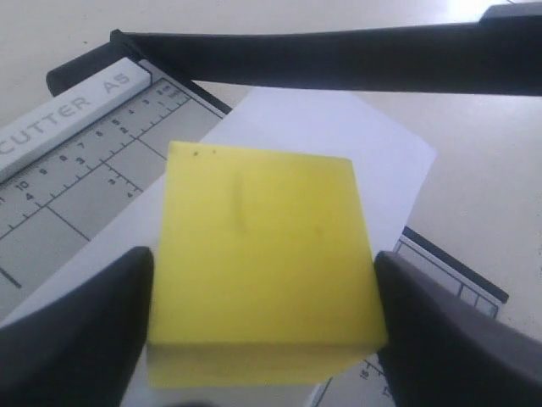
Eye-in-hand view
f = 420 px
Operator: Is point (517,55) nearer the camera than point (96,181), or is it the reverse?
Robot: Point (517,55)
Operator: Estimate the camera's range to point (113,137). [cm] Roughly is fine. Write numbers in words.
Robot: Twenty centimetres
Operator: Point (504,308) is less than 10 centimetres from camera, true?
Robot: No
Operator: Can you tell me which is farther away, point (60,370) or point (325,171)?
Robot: Point (325,171)
